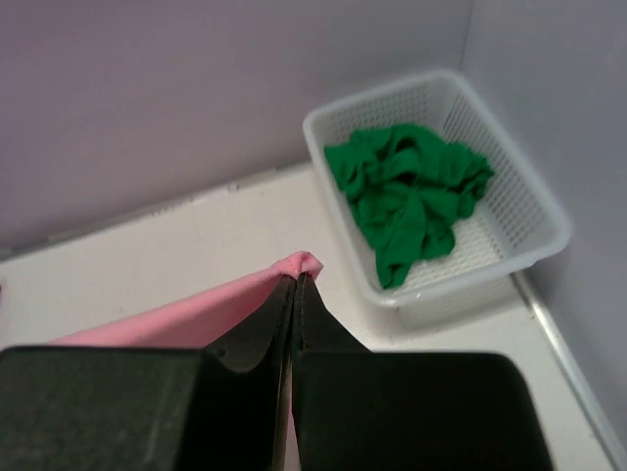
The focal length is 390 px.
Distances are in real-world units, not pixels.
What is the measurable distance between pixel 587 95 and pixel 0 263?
3.107 ft

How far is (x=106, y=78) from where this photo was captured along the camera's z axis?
497 millimetres

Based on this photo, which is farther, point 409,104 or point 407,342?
point 409,104

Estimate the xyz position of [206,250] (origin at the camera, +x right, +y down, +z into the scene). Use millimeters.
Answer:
(-182, 16, 650)

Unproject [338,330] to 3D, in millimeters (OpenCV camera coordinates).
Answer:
(6, 21, 91)

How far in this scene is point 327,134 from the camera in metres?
0.634

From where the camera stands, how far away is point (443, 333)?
52.3 cm

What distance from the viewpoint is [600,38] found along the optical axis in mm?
344

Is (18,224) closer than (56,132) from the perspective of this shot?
No

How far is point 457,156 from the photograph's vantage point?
0.555 m

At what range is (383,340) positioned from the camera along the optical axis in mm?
532

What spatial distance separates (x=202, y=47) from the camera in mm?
491

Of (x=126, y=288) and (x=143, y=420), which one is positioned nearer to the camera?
(x=143, y=420)

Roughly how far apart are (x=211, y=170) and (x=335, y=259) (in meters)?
0.281

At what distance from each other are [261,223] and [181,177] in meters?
0.170

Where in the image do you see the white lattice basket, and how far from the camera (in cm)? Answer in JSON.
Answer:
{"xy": [534, 211], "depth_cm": 49.3}

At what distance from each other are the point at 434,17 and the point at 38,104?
551 millimetres

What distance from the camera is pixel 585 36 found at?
359 millimetres
